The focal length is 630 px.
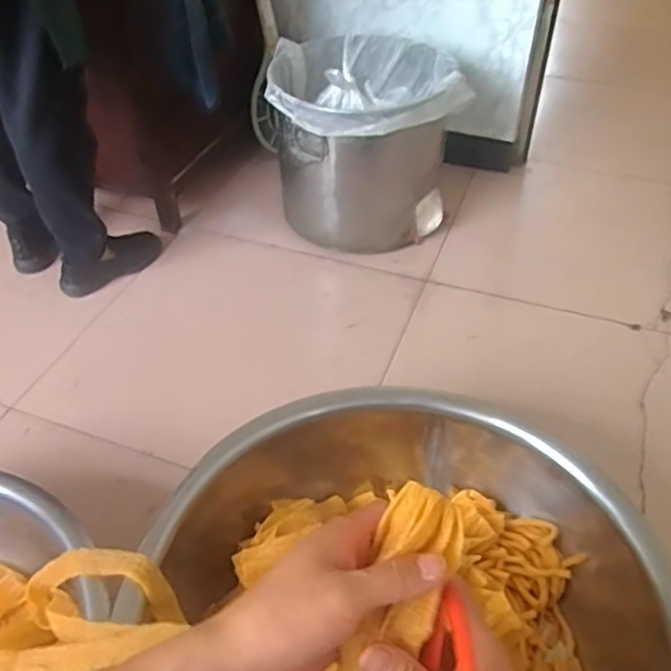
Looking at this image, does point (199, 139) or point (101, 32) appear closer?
point (101, 32)

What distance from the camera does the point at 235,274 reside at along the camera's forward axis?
1.44 m

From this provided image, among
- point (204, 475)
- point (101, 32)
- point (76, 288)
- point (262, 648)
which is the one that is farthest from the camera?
point (76, 288)

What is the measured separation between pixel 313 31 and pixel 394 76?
27.5 cm

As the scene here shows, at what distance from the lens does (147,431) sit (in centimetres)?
110.7

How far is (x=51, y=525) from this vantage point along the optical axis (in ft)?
2.62

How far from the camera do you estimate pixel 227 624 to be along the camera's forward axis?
328mm

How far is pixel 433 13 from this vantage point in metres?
1.55

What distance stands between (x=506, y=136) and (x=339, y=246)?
0.59 m

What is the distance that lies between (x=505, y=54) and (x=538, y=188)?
1.227ft

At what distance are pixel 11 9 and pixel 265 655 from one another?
1.01 metres

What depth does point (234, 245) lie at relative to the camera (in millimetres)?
1508

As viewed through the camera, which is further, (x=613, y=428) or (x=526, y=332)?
(x=526, y=332)

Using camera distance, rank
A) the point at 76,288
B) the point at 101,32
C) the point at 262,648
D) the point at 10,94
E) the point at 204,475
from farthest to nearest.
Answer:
the point at 76,288 > the point at 101,32 > the point at 10,94 > the point at 204,475 > the point at 262,648

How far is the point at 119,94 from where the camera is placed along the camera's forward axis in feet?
4.22

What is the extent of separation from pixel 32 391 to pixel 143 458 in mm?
283

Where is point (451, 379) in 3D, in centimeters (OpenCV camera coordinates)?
(22.2, 8.4, 121.1)

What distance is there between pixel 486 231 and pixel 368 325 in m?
0.47

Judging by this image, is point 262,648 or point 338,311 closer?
point 262,648

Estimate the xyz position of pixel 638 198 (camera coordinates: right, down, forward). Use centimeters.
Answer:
(82.1, -37.0, 171.5)

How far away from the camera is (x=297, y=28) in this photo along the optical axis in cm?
165.5

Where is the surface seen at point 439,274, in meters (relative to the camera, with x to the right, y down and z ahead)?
(0.235, -0.139, 1.436)

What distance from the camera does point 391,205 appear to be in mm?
1393
